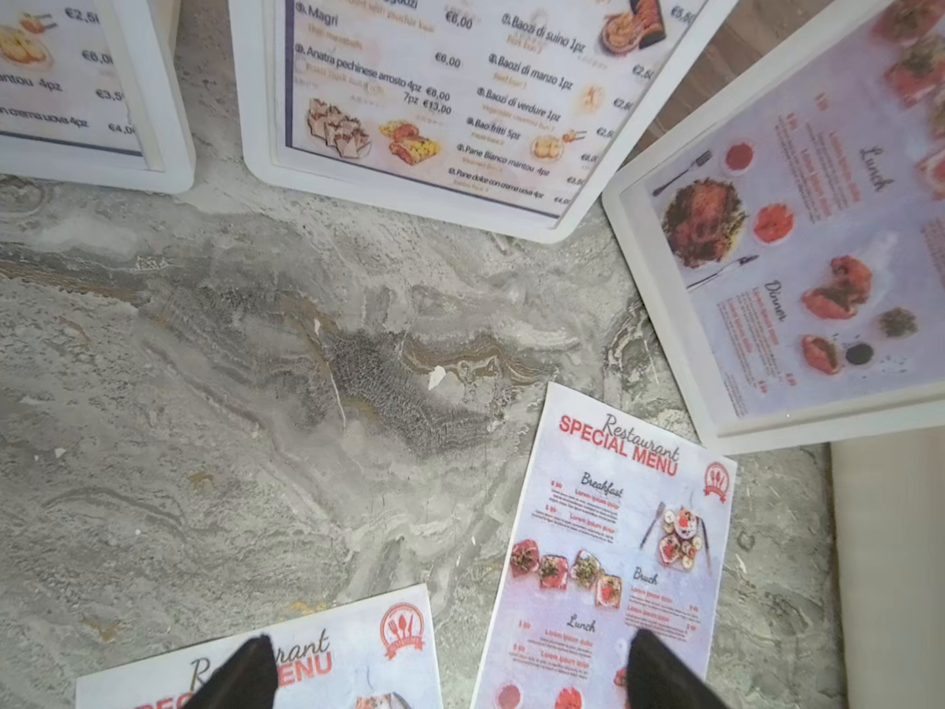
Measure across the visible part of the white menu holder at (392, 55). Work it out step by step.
Actual size: about 17.0 cm
Edges: (241, 119), (653, 119)
Size in the image = 653 - 241 = 412 px
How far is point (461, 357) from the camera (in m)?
0.228
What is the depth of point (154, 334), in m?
0.187
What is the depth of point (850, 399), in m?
0.218
